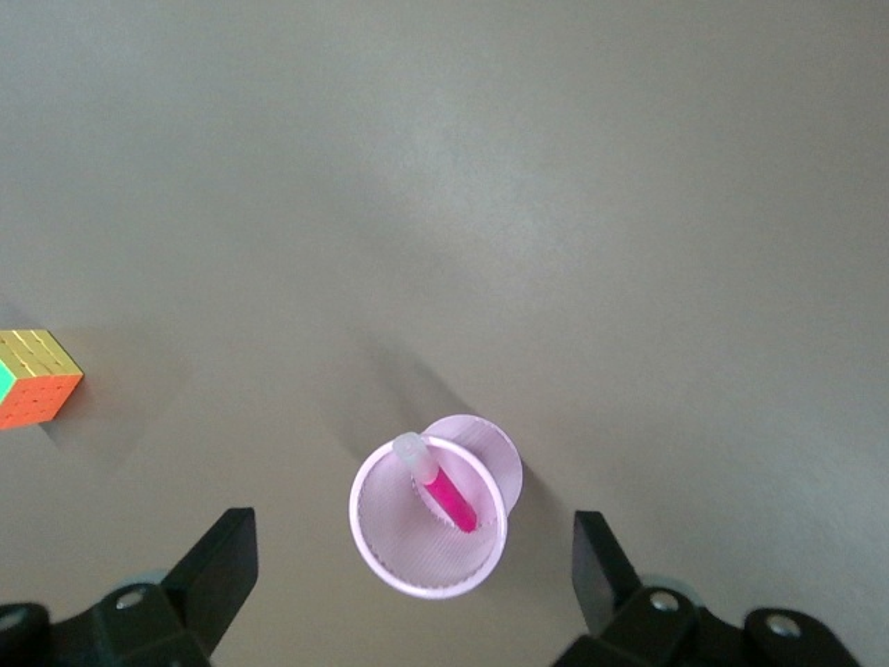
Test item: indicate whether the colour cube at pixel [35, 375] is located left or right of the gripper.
left
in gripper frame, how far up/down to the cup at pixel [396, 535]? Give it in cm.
down by 7.3
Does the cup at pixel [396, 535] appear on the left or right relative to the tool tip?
left
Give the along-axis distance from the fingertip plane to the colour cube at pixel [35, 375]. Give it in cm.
26.9
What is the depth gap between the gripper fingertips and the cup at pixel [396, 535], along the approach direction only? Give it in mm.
162
